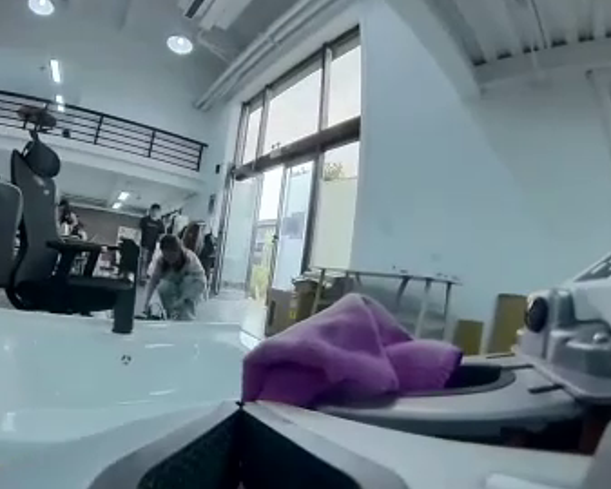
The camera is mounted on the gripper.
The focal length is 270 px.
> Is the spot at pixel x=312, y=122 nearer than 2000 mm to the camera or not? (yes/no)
No.
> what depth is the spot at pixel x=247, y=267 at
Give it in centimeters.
476.3 cm.
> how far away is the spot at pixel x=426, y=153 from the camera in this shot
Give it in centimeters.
258.9 cm.
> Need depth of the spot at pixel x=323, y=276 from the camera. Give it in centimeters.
261.4 cm.
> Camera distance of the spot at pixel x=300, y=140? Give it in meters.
4.269 m.
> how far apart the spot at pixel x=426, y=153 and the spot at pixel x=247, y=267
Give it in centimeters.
333.6 cm.
